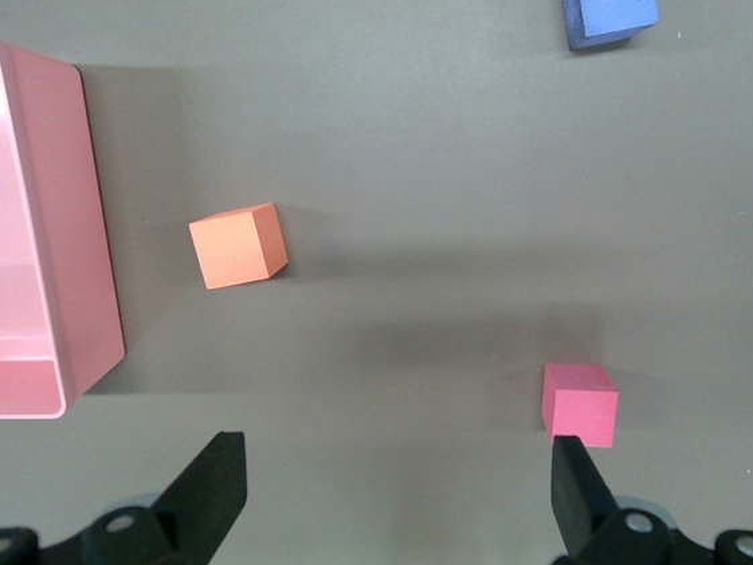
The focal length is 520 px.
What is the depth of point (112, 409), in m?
0.571
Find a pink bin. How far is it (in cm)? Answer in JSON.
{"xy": [61, 330], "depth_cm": 44.8}
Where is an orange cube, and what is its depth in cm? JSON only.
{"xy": [239, 247], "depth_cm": 46.3}
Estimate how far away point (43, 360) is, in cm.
55.4
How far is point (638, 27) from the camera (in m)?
0.417
